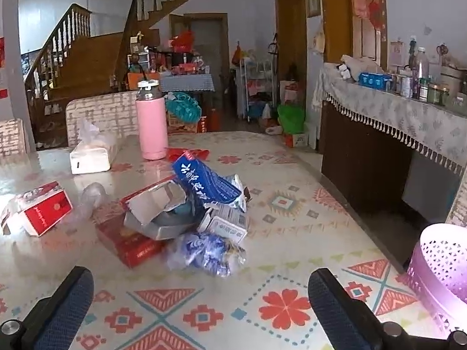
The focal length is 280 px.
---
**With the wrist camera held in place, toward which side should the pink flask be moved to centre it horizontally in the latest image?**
Right.

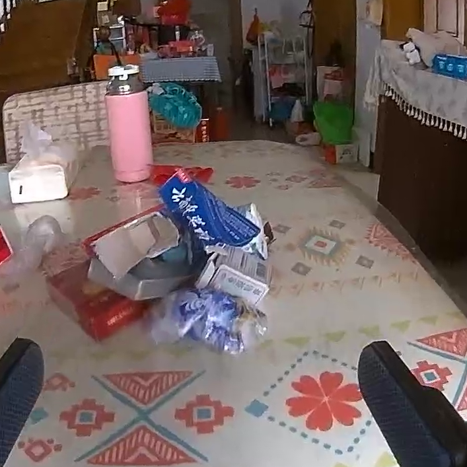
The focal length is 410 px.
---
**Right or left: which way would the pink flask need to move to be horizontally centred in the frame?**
Right.

